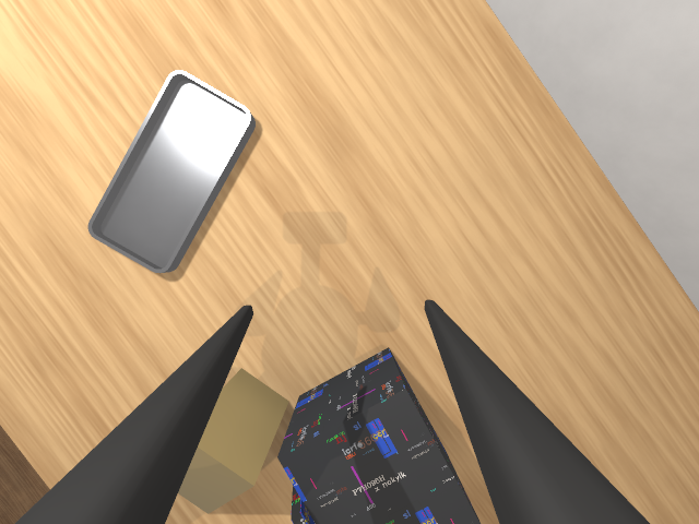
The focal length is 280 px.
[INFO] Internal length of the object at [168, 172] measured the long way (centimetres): 15.3
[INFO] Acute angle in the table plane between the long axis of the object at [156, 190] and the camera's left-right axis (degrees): 60
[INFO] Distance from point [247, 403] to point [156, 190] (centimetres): 19.4
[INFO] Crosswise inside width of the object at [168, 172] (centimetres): 7.1
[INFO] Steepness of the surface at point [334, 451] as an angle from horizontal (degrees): 0
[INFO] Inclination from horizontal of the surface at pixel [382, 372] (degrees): 90
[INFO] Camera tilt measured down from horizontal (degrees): 88
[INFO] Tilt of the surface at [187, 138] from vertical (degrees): 90
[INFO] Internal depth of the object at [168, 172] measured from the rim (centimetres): 0.8
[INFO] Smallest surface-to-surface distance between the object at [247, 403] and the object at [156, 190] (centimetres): 10.5
